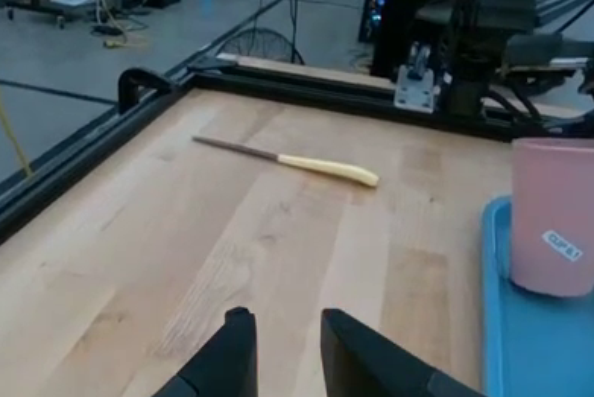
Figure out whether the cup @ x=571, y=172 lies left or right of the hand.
right

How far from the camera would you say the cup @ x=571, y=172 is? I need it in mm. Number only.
330

